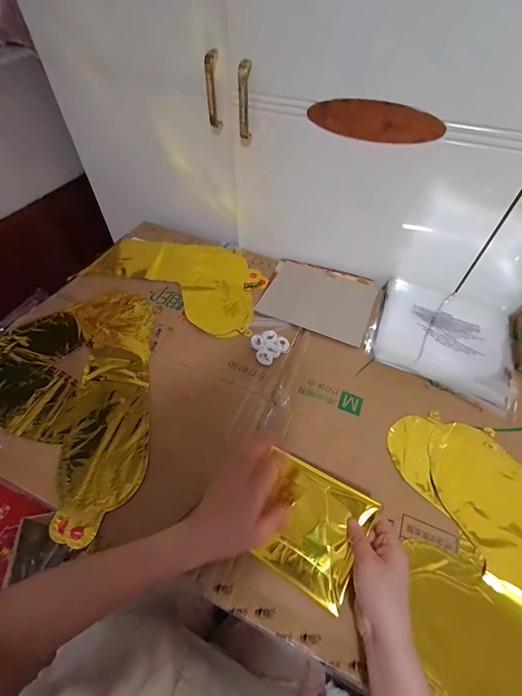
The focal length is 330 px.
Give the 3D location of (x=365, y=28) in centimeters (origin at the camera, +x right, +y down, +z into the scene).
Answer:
(16.2, -49.3, 50.6)

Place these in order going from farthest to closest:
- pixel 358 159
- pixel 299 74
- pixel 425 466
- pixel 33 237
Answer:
pixel 33 237
pixel 358 159
pixel 299 74
pixel 425 466

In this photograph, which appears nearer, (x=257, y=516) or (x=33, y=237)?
(x=257, y=516)

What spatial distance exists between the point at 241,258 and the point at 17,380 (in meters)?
0.469

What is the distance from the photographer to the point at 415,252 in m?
0.668

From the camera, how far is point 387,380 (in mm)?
530

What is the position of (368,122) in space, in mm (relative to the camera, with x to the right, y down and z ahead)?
(162, -343, 498)

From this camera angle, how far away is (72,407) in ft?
1.616

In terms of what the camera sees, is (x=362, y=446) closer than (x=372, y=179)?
Yes

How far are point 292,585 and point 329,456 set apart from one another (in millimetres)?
157

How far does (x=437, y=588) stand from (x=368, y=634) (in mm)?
120

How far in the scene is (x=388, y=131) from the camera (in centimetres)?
49.6

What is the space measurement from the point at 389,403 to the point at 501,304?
0.333 m

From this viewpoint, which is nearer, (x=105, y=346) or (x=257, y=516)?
(x=257, y=516)

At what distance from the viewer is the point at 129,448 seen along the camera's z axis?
457mm

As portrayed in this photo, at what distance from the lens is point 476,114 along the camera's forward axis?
1.904 feet

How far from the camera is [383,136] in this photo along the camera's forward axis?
1.651ft

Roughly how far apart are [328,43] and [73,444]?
0.711 meters

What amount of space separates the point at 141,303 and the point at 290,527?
0.469m

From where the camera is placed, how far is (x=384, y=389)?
1.708ft

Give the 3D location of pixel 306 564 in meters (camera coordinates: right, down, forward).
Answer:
(0.052, 0.245, 0.371)

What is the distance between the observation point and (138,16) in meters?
0.797

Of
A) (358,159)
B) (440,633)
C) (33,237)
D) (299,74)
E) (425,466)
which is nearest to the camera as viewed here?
(440,633)
